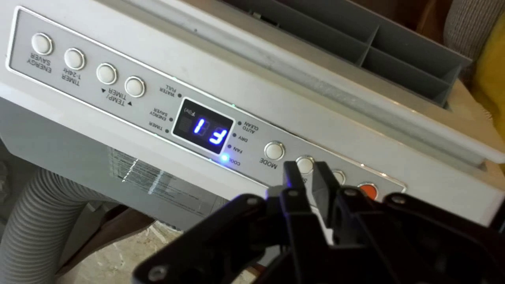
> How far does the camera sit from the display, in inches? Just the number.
8.7
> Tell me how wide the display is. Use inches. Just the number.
1.6
